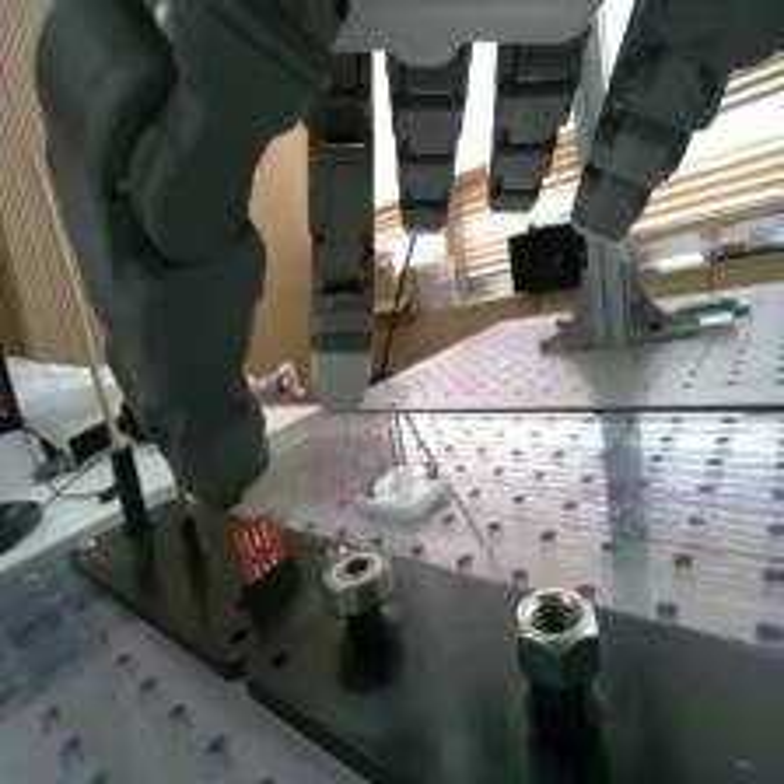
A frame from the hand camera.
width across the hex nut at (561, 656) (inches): 0.7
